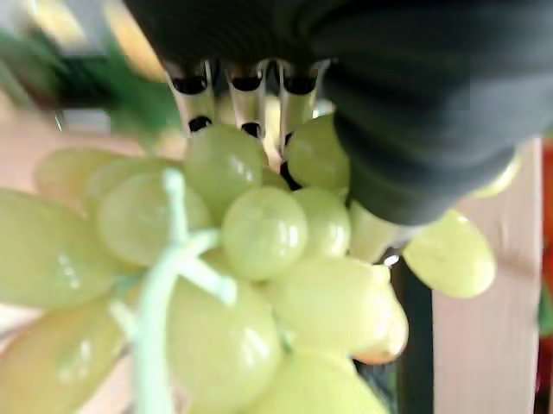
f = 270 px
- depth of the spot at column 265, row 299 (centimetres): 8
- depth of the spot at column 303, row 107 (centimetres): 11
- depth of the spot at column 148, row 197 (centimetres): 7
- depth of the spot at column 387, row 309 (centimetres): 8
